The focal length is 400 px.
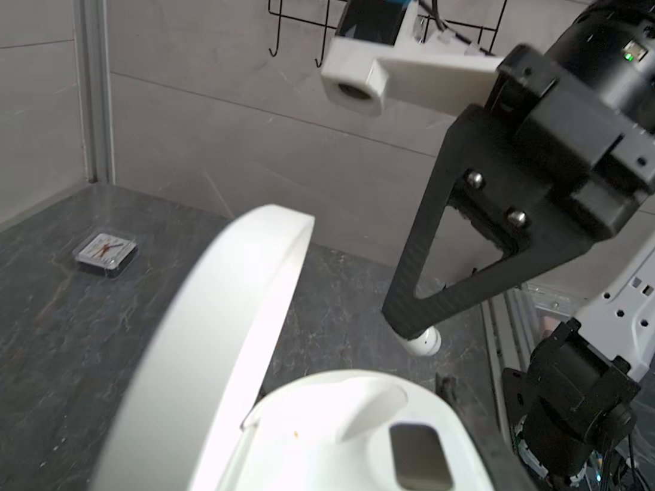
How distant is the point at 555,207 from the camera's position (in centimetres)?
14.3

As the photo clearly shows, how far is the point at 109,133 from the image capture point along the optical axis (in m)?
0.766

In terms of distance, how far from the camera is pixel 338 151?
679mm

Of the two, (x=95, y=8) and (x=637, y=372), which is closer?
(x=637, y=372)

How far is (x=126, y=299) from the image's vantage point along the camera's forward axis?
548 millimetres

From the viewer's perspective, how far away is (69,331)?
19.55 inches

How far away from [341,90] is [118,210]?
616mm

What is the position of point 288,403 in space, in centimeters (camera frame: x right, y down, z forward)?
(-0.7, 2.7, 8.1)

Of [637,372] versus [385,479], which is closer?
[385,479]

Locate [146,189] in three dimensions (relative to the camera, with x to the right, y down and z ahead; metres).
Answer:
(-0.357, -0.111, 0.819)

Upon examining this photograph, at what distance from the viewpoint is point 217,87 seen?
67.7 cm

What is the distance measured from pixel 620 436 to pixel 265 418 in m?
0.408

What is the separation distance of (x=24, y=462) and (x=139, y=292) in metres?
0.207

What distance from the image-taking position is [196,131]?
72.9 centimetres

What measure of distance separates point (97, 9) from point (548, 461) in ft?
2.825

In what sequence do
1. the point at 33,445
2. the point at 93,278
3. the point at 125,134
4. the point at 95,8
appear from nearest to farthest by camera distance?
the point at 33,445
the point at 93,278
the point at 95,8
the point at 125,134

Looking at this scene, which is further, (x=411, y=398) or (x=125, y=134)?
(x=125, y=134)

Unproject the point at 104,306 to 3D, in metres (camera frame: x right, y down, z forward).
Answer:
(-0.273, 0.065, 0.533)

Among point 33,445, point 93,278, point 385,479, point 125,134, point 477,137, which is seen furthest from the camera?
point 125,134

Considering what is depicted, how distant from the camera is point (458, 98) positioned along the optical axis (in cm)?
17.4

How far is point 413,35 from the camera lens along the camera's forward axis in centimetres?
17.2

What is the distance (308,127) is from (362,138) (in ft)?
0.306

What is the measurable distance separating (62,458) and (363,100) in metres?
0.393
